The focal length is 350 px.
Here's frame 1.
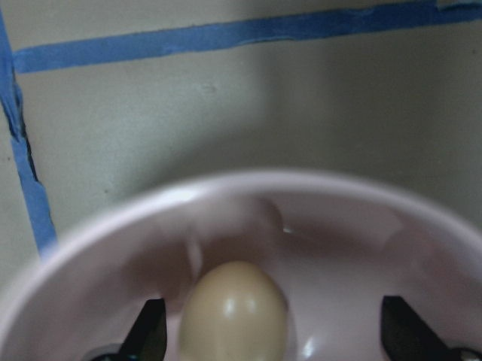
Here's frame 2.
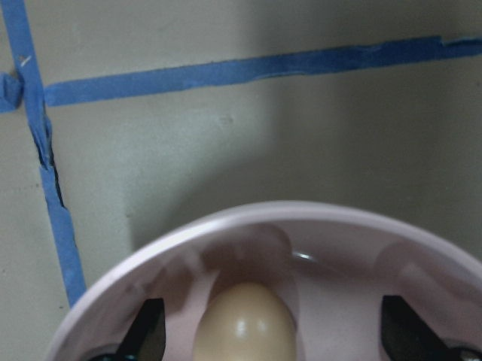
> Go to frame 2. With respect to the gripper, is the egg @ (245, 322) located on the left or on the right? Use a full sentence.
In the photo, the egg @ (245, 322) is found to the left of the gripper.
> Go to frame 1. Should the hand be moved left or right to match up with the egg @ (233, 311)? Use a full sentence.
Compared with the jaws, the egg @ (233, 311) is off to the left.
